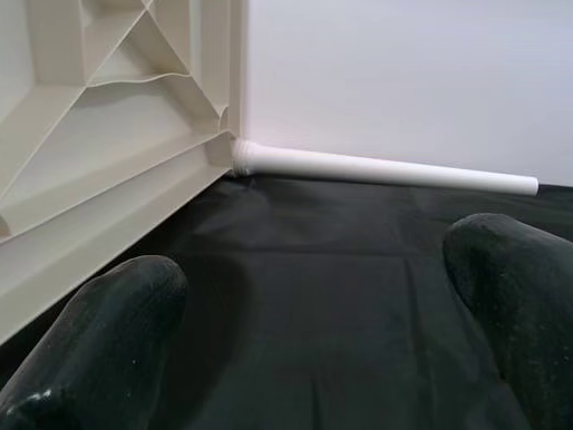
Q: Let me know how far beyond the spot at pixel (497,343) the spot at pixel (292,302) sits along the viewing direction.
(A) 17.1 centimeters (B) 24.3 centimeters
A: (B) 24.3 centimeters
Q: Let me know how far beyond the spot at pixel (385,334) the spot at pixel (195,106) sits along the viewing direction.
(A) 21.8 centimeters (B) 10.9 centimeters (C) 7.7 centimeters (D) 15.4 centimeters
A: (D) 15.4 centimeters
Q: Let me know how far beyond the spot at pixel (129,251) the spot at pixel (387,181) sits along the viewing direction.
(A) 44.0 centimeters (B) 21.9 centimeters (C) 31.1 centimeters (D) 62.4 centimeters
A: (B) 21.9 centimeters
Q: How far does the spot at pixel (557,399) lie from the point of view of this shot?
(A) 2.0 centimeters (B) 3.6 centimeters (C) 6.5 centimeters (D) 1.1 centimeters
A: (C) 6.5 centimeters
Q: How far is the spot at pixel (195,106) located from the spot at pixel (292,302)?
(A) 23.2 centimeters (B) 50.4 centimeters
A: (A) 23.2 centimeters
Q: Measure how far the spot at pixel (129,251) and the spot at pixel (387,181) are from each other.
(A) 17.0 centimeters (B) 68.6 centimeters (C) 34.2 centimeters (D) 8.5 centimeters
A: (C) 34.2 centimeters
